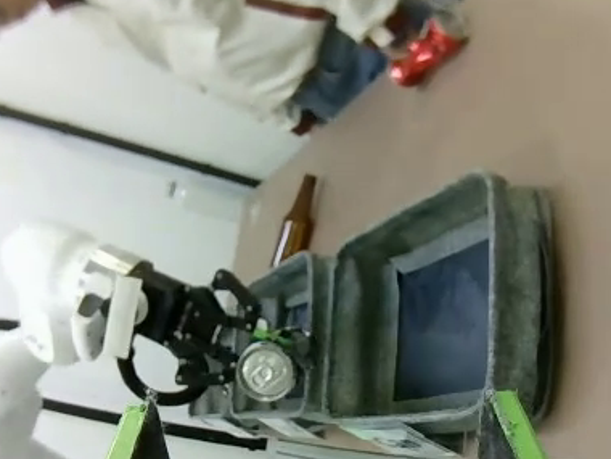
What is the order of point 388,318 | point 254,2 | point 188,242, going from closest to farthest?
point 388,318, point 254,2, point 188,242

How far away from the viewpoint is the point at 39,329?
626mm

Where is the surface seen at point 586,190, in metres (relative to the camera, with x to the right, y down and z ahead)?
(0.252, -0.036, 0.482)

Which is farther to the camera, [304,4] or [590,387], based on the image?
[304,4]

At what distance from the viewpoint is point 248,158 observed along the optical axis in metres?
1.99

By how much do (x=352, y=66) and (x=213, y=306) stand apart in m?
0.61

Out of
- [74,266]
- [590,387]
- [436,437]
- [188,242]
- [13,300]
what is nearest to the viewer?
[590,387]

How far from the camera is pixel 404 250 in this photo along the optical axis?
707 mm

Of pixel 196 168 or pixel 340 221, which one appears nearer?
pixel 340 221

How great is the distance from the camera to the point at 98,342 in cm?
60.8

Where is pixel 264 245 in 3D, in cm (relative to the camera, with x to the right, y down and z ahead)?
(-9.1, 3.5, 128.5)

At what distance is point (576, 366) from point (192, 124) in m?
1.63

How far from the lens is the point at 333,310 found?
701 millimetres

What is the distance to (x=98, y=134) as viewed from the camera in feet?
6.24

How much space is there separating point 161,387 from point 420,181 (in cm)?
118.6

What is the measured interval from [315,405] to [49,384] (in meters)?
1.16

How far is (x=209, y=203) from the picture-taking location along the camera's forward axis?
6.370 feet

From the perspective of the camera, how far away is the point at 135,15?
92.6cm

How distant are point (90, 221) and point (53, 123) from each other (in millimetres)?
392

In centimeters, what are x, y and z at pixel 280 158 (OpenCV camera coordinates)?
(-8.6, -24.3, 199.2)

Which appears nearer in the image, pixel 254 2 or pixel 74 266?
pixel 74 266

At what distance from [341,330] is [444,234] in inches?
6.66

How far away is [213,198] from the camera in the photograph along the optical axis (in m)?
1.95
